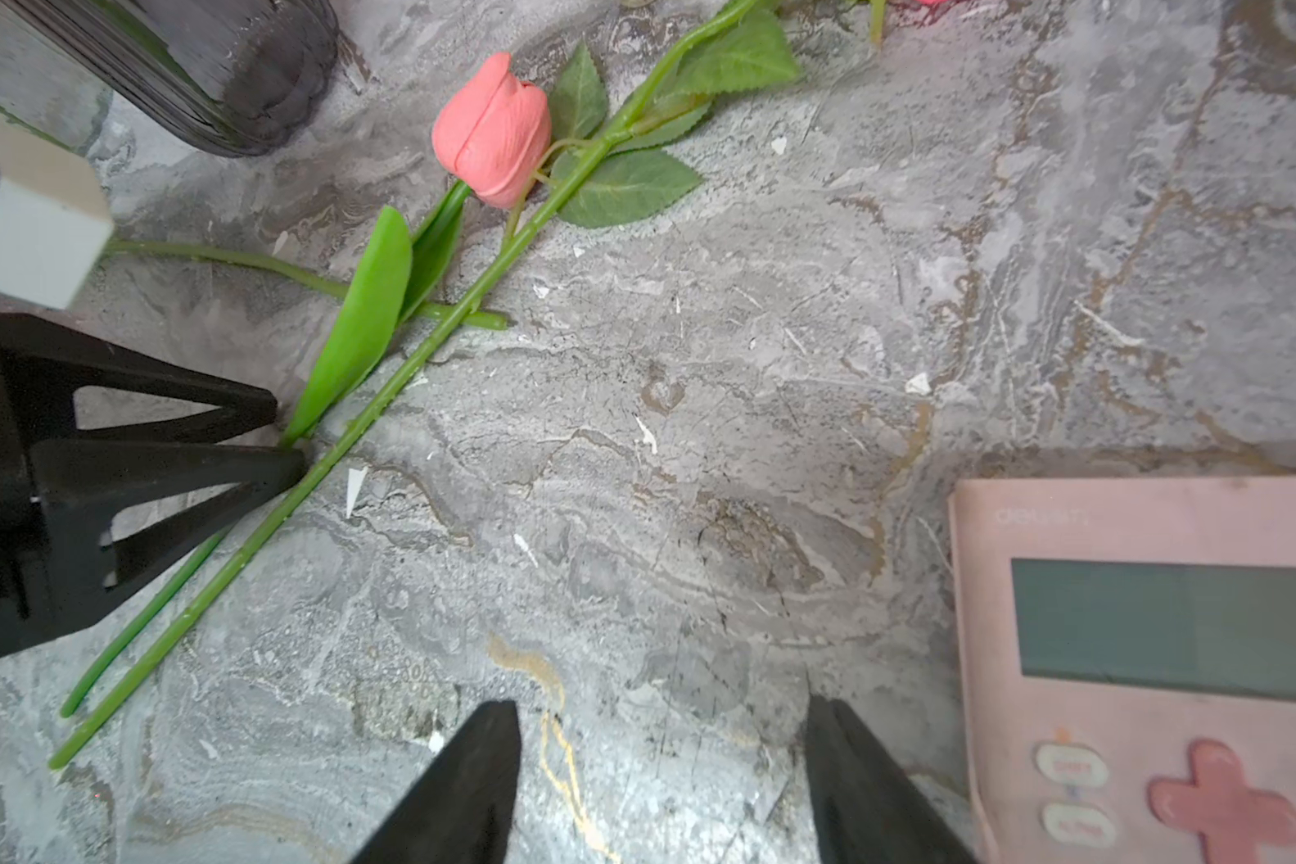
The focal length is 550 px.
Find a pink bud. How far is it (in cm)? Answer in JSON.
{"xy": [494, 131], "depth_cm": 19.1}
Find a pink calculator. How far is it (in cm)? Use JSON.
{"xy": [1214, 694], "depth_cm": 10.9}
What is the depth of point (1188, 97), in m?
0.146
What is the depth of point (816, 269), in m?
0.172
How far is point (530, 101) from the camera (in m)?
0.196
